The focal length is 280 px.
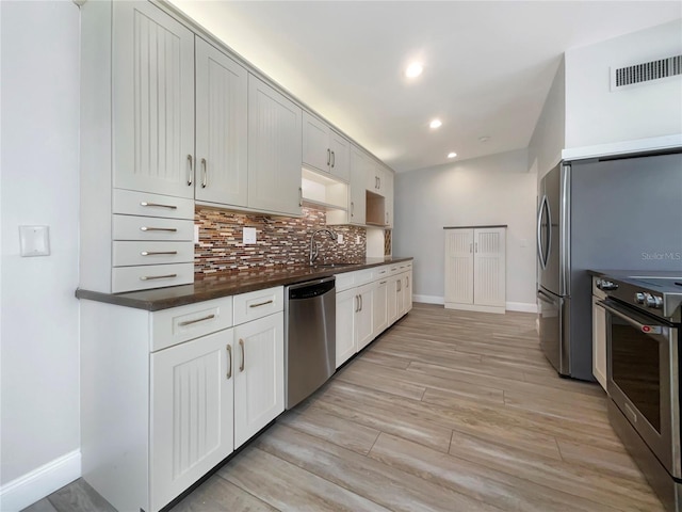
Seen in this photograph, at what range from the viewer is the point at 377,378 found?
92.0 inches

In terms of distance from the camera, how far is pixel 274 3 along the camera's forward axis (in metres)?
1.68

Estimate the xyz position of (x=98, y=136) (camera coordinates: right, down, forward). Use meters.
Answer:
(-1.09, -0.54, 1.26)

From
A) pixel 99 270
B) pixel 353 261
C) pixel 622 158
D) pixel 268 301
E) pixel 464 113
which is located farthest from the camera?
pixel 353 261

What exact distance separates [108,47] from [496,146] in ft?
15.6

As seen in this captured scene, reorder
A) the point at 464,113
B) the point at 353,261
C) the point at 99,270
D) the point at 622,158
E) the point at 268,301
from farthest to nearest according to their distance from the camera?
the point at 353,261, the point at 464,113, the point at 622,158, the point at 268,301, the point at 99,270

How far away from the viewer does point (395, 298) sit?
12.1ft

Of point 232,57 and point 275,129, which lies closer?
point 232,57

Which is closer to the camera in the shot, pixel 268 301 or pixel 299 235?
pixel 268 301

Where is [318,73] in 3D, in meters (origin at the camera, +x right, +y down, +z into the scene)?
(-0.19, -1.54, 2.36)

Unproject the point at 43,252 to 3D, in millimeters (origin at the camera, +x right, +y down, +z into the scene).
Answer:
(-1322, -17, 1243)

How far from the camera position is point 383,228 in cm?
452

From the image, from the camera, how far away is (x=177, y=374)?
1.12 metres

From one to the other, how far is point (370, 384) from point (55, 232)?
2139 mm

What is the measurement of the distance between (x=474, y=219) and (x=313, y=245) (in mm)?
3327

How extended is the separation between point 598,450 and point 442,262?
3896 mm

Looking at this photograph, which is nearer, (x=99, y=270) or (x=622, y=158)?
(x=99, y=270)

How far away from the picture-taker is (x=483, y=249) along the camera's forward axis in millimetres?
4660

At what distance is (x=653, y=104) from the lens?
81.3 inches

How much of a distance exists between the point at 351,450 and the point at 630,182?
2664mm

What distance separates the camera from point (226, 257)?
2.09 meters

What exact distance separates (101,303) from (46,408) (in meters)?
0.56

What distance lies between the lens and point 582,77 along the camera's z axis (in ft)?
7.34
